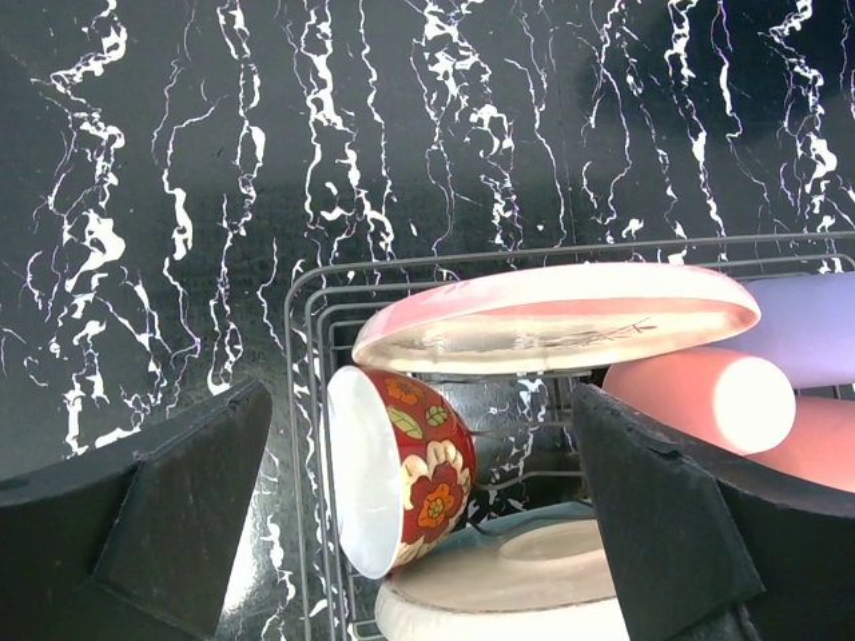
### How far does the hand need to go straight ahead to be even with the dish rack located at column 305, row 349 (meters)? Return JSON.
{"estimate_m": 0.147}

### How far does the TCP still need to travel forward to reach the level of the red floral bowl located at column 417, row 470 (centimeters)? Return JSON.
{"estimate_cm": 2.6}

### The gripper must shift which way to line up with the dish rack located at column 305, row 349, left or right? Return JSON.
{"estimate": "left"}

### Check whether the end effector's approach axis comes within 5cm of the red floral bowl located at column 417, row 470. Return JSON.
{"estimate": false}

